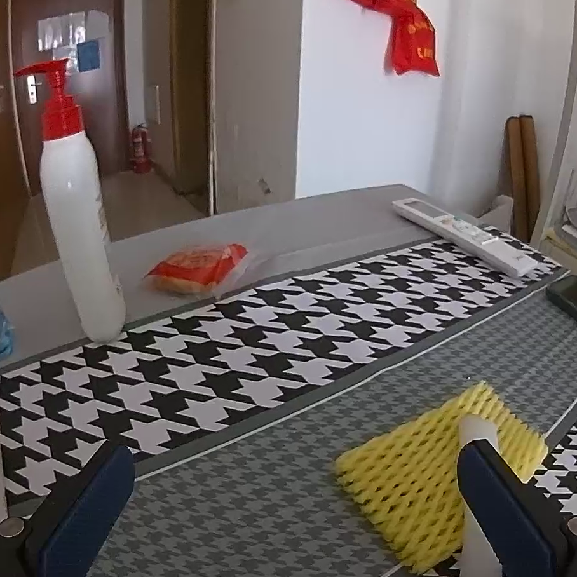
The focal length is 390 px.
Which is the more distant of the pump bottle and the red snack packet?
=> the red snack packet
Which is the more distant of the white remote and the stick?
=> the white remote
Check the length of the red snack packet. In centimetres, please.
=> about 8.0 centimeters
Measure how far the pump bottle at [77, 205] and the red snack packet at [197, 265] are from each other. In centimetres, please.
=> about 11.9 centimeters
How far is the white remote at [467, 237] located from the stick at [479, 566]? In centimetres, please.
=> about 34.2 centimeters
